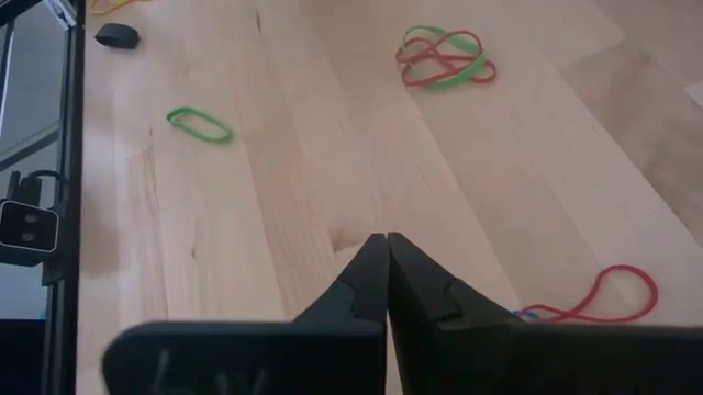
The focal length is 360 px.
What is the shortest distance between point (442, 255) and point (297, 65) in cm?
20.9

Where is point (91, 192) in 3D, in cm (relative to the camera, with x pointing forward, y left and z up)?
(34.6, 25.1, 0.4)

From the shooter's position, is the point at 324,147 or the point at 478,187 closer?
the point at 478,187

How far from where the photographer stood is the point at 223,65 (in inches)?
13.79

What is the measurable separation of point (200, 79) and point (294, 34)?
0.105 metres

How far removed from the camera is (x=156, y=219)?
0.306 metres

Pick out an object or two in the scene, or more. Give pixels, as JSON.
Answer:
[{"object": "red band", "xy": [599, 295]}]

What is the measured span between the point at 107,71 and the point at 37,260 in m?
0.229

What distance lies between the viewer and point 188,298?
0.267m

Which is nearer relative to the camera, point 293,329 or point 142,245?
point 293,329

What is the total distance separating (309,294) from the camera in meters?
0.238

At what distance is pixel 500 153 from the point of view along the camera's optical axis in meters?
0.232

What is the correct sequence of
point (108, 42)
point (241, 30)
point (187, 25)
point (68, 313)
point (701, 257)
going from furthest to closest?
point (108, 42), point (187, 25), point (241, 30), point (68, 313), point (701, 257)

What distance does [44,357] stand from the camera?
28.8 centimetres

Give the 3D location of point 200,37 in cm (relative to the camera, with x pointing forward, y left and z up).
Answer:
(37.8, 15.8, 16.9)

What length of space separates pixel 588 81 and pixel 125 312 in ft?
1.234

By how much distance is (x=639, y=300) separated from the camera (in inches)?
7.12

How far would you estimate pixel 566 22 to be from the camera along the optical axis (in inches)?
9.83
